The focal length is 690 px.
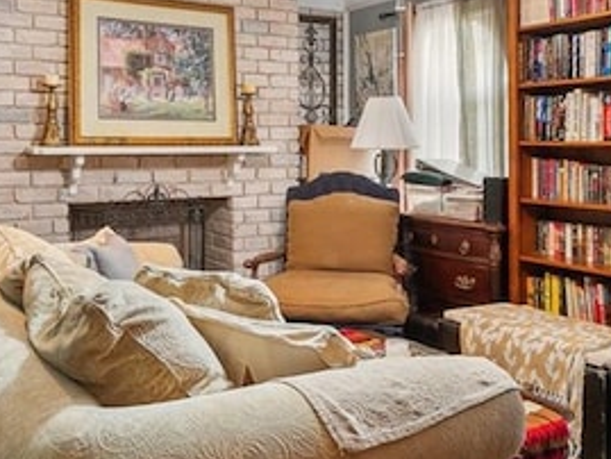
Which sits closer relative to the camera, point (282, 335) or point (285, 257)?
point (282, 335)

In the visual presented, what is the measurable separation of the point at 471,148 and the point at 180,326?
10.9 feet

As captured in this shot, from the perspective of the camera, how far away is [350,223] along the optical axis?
14.3ft

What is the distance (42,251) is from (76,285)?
72 centimetres

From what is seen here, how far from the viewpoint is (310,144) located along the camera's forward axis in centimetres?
509

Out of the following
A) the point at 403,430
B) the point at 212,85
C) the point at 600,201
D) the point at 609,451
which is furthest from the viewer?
the point at 212,85

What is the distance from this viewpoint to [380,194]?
4.53 metres

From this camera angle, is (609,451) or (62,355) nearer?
(62,355)

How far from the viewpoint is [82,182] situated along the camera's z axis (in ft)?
13.2

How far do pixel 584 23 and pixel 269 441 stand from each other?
9.97ft

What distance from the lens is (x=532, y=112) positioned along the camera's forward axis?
385 centimetres

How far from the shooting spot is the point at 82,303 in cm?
150

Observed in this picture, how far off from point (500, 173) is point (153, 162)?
7.10 feet

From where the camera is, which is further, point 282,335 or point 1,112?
point 1,112

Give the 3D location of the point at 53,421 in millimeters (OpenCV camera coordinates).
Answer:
(-451, 335, 1243)

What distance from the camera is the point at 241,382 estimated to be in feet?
5.49

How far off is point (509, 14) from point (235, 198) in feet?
6.77

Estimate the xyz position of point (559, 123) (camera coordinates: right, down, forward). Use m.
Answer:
(1.32, -0.57, 3.71)

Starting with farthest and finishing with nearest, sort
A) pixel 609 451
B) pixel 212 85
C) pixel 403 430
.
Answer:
pixel 212 85 → pixel 609 451 → pixel 403 430

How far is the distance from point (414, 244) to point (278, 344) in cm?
290

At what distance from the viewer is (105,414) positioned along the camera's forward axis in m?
1.26

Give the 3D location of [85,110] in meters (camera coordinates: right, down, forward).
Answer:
(-1.31, -0.71, 3.91)

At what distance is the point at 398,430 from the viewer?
149 centimetres
